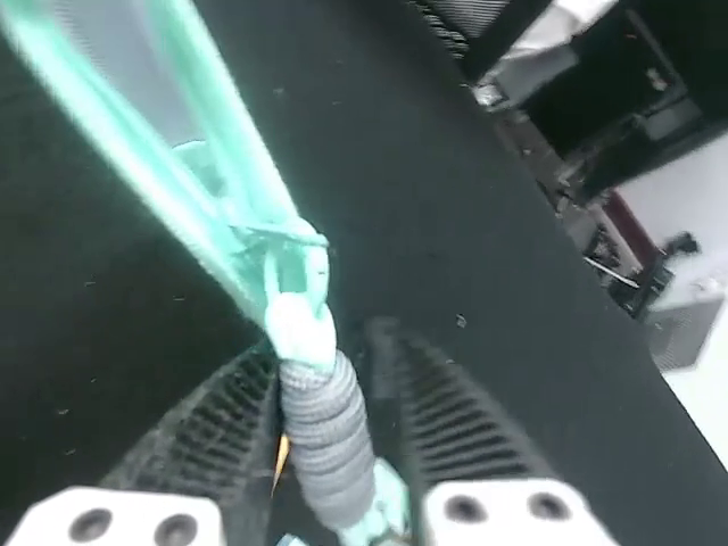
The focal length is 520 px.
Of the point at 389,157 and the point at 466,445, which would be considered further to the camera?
the point at 389,157

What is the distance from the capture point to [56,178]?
286mm

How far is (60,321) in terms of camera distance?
0.268 meters

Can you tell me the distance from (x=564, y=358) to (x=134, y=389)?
32.1cm

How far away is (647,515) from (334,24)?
46.5 cm

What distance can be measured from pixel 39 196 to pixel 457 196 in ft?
0.956

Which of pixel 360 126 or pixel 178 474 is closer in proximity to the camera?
pixel 178 474

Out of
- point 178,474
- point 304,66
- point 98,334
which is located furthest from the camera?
point 304,66

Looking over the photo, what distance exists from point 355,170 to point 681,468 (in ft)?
1.229

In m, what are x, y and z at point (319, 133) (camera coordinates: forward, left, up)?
(0.378, 0.028, 0.096)

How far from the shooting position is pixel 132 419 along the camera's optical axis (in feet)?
0.877

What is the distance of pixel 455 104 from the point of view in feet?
1.499

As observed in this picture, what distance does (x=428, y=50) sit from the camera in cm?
46.3

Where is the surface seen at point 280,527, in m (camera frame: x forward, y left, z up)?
(0.282, 0.042, -0.143)

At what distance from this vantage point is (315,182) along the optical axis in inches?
14.27

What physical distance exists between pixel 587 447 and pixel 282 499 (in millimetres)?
248

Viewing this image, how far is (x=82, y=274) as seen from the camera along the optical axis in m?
0.279

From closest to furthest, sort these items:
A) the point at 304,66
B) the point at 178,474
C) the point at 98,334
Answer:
the point at 178,474
the point at 98,334
the point at 304,66

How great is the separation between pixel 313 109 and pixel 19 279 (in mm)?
220

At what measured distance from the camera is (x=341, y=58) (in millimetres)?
413

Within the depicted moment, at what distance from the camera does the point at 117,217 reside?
0.296m

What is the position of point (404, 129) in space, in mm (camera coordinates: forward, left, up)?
(419, -38, 110)
